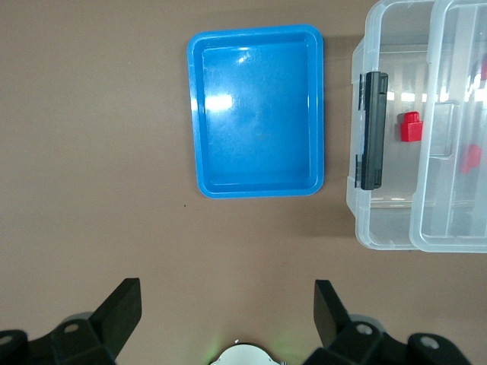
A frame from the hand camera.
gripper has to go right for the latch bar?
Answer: yes
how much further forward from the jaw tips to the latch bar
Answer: 29.4 cm
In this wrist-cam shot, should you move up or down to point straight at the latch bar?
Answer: up
